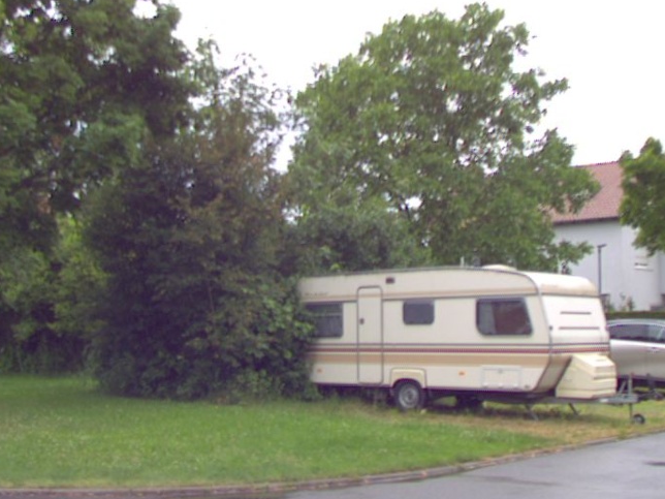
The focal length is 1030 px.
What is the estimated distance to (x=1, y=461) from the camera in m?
10.8

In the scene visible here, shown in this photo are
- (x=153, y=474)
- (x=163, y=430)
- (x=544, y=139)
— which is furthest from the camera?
(x=544, y=139)

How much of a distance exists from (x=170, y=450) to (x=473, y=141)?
22266 millimetres

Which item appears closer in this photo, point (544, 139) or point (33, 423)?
point (33, 423)

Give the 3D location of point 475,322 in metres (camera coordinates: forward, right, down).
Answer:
(16.88, 2.27, 1.18)

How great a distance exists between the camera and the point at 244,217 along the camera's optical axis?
18066 millimetres

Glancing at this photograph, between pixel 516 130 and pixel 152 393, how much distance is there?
1598 centimetres

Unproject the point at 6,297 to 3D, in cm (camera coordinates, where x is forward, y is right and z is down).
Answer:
(3129, -1015, 144)

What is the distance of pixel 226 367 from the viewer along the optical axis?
59.2 feet

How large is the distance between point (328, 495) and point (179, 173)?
31.1ft

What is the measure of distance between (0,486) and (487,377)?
9.04 m

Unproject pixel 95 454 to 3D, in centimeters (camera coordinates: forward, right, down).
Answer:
(1135, -269, 224)

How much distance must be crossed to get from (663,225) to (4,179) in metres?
29.1

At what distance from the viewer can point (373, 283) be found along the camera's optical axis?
18.2 m

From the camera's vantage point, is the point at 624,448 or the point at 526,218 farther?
the point at 526,218

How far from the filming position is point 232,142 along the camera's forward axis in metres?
18.4

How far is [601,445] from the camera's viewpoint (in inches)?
543

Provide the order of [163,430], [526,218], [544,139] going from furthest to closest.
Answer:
[544,139], [526,218], [163,430]

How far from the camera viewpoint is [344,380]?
1847cm

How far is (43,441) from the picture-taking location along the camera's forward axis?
11997 millimetres

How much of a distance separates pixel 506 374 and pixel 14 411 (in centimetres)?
785

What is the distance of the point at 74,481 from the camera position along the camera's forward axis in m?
9.75

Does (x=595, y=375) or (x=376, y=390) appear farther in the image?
(x=376, y=390)
